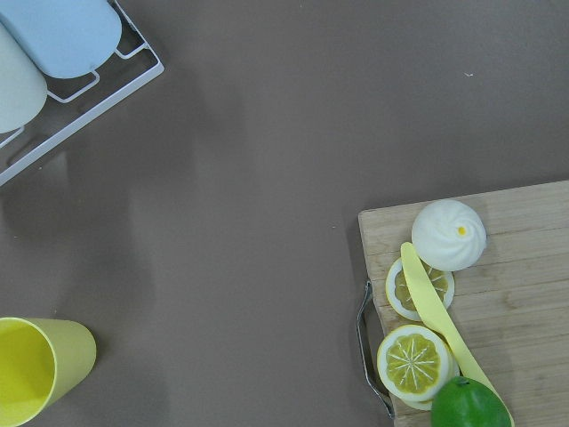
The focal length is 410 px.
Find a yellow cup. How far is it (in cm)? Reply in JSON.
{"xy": [36, 365], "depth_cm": 36.7}
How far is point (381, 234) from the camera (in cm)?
36.4
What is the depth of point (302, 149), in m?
0.395
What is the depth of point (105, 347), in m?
0.371
